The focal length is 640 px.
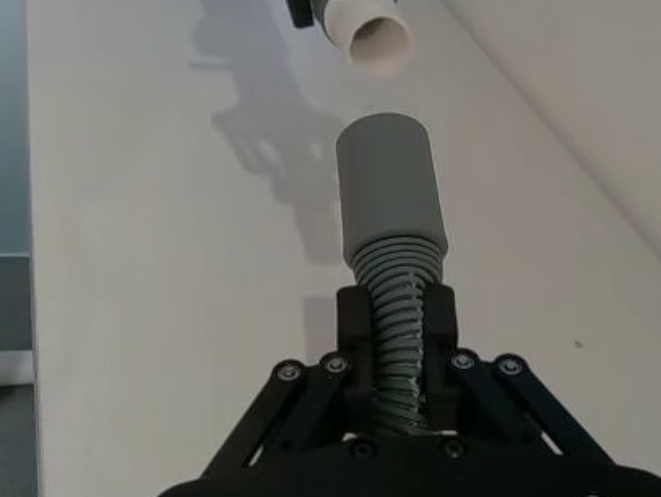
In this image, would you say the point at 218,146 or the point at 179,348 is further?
the point at 218,146

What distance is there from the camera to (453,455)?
0.116 m

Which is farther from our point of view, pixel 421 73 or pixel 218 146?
pixel 421 73

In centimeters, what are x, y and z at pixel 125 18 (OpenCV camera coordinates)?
(-16.8, -19.0, 52.9)

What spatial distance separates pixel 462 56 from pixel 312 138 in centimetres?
27.2

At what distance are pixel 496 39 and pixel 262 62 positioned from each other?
0.314m

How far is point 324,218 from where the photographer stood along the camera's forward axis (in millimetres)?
424

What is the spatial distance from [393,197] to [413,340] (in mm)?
41

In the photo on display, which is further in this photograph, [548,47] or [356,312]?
[548,47]

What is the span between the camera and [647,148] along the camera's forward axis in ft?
1.769

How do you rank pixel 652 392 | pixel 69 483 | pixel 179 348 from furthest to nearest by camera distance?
pixel 652 392, pixel 179 348, pixel 69 483

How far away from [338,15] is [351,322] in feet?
0.343

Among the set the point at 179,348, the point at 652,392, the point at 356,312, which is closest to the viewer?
the point at 356,312

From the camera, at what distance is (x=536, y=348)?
39.5 cm

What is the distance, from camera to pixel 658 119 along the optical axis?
1.725 ft

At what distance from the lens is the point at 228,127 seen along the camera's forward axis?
1.523 ft

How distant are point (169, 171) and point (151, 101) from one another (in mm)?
76

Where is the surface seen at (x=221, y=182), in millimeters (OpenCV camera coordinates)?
(-71, -43, 422)

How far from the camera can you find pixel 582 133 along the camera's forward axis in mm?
606

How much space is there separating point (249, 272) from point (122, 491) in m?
0.140

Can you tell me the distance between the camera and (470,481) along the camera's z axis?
111 millimetres

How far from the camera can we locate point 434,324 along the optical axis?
15.6cm

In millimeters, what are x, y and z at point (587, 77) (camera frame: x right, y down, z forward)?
(247, -165, 594)
